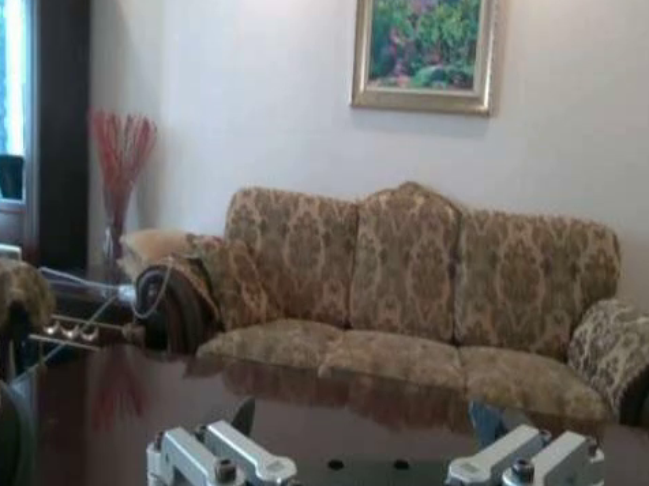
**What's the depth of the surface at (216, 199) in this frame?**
113.3 in

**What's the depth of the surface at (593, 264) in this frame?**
81.8 in

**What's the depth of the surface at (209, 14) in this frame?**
113.1 in

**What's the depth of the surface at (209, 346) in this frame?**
73.4 in

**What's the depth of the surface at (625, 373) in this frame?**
60.3 in

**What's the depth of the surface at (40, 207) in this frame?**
107.6 in

